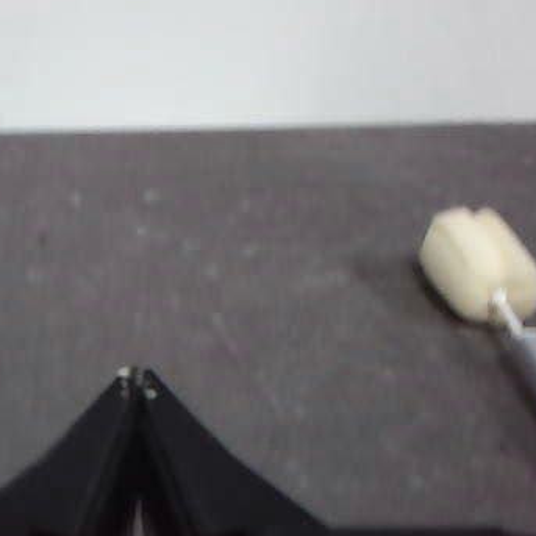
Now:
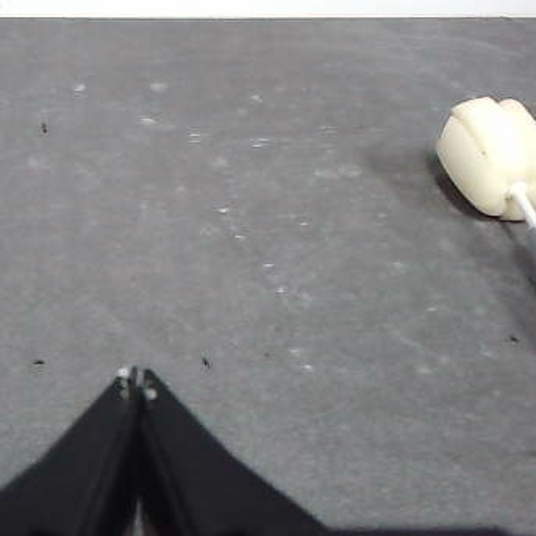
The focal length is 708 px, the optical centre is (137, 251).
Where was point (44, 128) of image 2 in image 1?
[42, 241]
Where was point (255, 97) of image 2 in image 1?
[244, 206]
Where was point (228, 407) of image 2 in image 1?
hidden
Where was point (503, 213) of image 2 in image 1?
[487, 321]
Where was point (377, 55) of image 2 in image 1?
[359, 163]
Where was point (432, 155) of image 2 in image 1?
[415, 263]
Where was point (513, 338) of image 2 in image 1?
[502, 448]
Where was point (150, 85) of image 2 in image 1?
[144, 196]
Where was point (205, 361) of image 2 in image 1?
hidden
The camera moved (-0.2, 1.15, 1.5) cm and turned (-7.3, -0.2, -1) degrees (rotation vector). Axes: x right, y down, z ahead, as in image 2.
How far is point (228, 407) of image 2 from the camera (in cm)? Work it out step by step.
In image 1: hidden, so can't triangulate
Depth by eye ≈ 28.7 cm
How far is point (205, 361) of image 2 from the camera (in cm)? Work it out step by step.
In image 1: hidden, so can't triangulate
Depth by eye ≈ 30.9 cm
